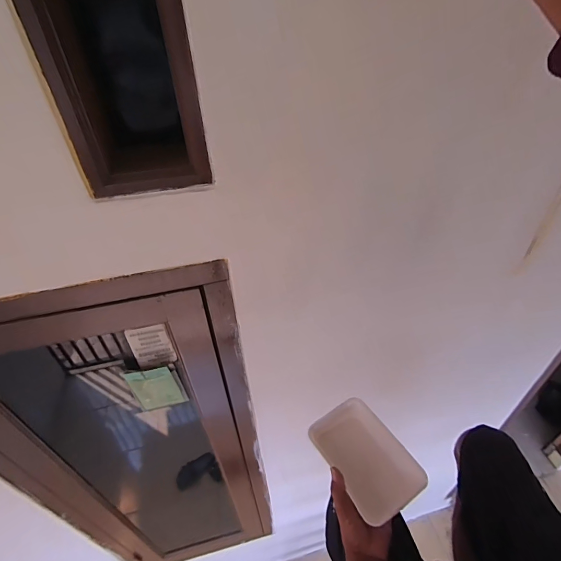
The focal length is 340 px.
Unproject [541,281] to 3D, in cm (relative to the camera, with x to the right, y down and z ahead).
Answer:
(71.6, 0.4, 93.7)

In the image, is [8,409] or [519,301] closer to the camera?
[8,409]

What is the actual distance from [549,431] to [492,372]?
1.68m

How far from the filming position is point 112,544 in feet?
4.21

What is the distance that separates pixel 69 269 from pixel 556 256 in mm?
1097

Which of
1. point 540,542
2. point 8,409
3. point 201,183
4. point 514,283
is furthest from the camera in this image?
point 514,283

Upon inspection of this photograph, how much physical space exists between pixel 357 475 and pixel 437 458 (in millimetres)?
786

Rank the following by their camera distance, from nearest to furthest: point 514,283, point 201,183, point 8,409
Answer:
point 201,183
point 8,409
point 514,283

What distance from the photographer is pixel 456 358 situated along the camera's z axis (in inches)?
43.66

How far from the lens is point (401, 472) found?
520 mm

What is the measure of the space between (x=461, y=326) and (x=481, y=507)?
0.60 m

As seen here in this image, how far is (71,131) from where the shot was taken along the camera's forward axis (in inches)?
15.77

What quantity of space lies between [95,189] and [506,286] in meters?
1.04

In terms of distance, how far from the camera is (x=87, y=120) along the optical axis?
1.339ft

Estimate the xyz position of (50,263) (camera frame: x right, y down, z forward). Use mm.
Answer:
(-342, -25, 510)

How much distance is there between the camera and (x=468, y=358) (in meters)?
1.10

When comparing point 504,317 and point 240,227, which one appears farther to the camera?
point 504,317

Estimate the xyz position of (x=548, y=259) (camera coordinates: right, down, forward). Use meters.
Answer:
(0.706, -0.054, 0.901)

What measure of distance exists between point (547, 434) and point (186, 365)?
2.56 meters

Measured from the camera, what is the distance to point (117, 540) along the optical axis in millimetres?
1303

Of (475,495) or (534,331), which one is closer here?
(475,495)

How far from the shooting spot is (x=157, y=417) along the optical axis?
251.0 cm

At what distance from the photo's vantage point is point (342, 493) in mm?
509
